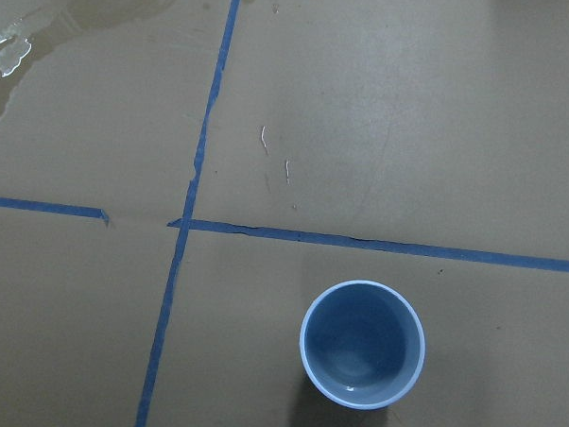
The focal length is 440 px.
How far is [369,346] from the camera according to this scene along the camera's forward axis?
362mm

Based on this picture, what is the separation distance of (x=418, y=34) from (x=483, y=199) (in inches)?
7.55

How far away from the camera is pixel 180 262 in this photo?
41.6cm

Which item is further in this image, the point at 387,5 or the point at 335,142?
the point at 387,5

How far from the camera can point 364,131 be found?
0.438 m

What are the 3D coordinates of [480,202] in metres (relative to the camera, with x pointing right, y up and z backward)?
(0.181, 0.010, -0.405)

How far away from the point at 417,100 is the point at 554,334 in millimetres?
246

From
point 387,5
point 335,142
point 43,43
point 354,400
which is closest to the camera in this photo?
point 354,400

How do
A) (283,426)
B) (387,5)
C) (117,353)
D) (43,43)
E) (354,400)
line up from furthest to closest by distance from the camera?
1. (43,43)
2. (387,5)
3. (117,353)
4. (283,426)
5. (354,400)

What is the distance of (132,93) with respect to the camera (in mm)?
480

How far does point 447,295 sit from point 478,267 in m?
0.038

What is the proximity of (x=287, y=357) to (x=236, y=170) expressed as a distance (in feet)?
0.610

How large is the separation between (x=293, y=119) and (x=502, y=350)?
0.286 metres

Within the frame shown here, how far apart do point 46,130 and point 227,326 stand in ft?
0.973

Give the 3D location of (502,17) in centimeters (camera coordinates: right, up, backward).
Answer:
(22.9, 20.6, -46.1)

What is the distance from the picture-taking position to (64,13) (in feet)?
1.721

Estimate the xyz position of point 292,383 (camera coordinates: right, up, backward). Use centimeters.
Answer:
(0.7, -14.5, -37.4)

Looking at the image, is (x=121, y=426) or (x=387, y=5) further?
(x=387, y=5)

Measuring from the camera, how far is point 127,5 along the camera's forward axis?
20.41 inches

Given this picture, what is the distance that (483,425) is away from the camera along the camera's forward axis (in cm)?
35.1

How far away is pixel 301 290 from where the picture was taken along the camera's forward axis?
1.302ft

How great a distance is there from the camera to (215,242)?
1.374ft
